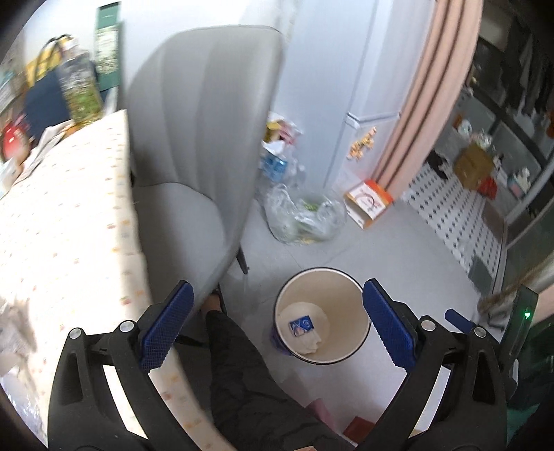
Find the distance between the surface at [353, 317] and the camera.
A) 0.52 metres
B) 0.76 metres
A)
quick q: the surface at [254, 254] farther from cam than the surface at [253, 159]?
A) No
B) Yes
B)
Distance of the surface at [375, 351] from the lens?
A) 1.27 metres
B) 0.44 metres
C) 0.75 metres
C)
